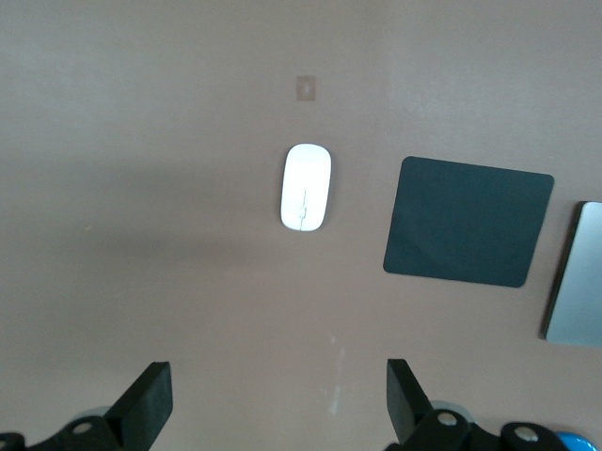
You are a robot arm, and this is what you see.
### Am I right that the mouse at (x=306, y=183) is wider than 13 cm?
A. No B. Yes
A.

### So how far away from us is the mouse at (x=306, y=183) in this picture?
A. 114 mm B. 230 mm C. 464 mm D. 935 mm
C.

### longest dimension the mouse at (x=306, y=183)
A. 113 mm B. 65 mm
A.

